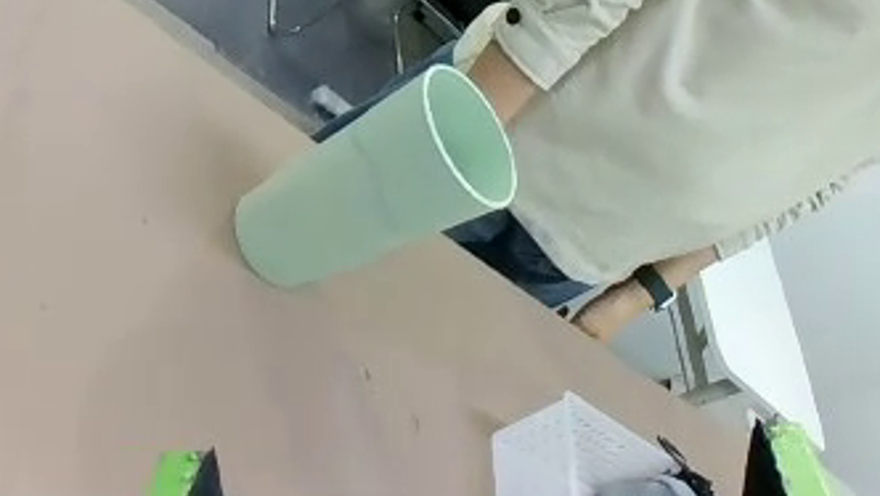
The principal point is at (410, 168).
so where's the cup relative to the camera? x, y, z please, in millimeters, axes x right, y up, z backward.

(-25, -20, -530)

